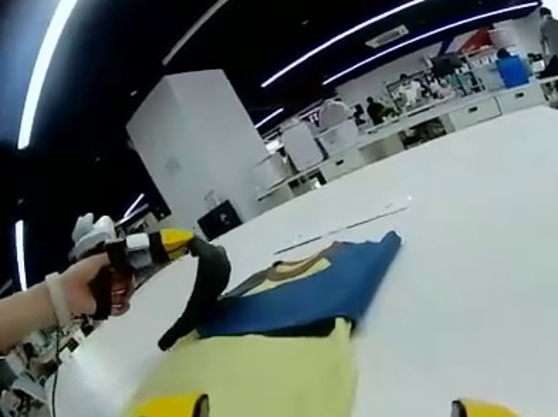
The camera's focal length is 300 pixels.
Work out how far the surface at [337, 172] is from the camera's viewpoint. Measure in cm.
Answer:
Approximately 247.0 centimeters.
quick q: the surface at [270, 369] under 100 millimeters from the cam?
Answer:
No.
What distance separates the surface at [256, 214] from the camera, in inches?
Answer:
Approximately 123.7 inches.
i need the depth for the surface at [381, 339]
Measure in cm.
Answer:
Approximately 20.7 centimeters.
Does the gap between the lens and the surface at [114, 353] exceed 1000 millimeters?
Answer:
No.
